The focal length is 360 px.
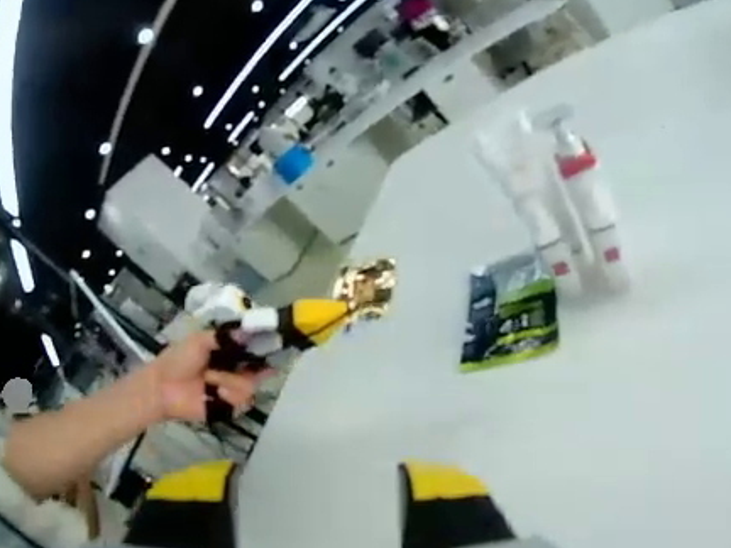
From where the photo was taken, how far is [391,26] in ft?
14.280

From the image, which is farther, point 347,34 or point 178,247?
point 347,34

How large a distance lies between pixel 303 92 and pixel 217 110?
1.455 m

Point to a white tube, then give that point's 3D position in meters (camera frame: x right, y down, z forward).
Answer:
[523, 186], at (0.138, -0.077, 0.279)

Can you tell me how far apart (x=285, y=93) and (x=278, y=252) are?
11.308ft

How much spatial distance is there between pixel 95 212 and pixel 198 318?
5.063 metres

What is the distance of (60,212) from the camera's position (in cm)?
301.9

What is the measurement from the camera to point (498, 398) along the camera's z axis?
0.981 feet

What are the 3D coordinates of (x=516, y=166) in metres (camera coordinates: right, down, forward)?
(0.130, -0.093, 0.274)

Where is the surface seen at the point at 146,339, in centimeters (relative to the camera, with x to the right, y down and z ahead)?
(-48.1, 13.7, 66.4)

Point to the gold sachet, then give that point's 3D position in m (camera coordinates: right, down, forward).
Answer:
(369, 283), at (0.004, 0.008, 0.321)

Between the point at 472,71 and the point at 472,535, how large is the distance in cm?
235.4

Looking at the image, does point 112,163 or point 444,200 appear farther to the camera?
point 112,163

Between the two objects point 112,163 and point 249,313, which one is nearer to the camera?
point 249,313

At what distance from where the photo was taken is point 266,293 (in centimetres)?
389.0

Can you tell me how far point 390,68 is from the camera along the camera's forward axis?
14.989 feet

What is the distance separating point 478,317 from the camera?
15.47 inches

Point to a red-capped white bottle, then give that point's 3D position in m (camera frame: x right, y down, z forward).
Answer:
(588, 208), at (0.180, -0.056, 0.242)

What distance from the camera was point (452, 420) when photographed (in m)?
0.317

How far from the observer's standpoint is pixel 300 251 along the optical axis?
383.2 centimetres
